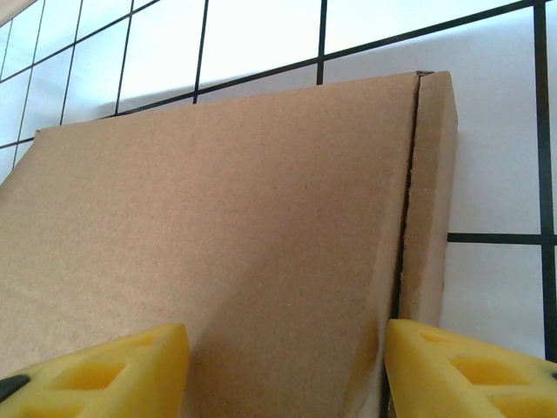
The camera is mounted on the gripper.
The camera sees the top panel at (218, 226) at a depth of 0.123 meters.
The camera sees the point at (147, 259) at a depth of 0.134 meters.
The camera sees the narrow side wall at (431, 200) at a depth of 0.104 meters.
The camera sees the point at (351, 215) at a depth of 0.101 meters.
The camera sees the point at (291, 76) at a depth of 0.205 meters.
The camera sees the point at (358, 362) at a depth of 0.085 meters.
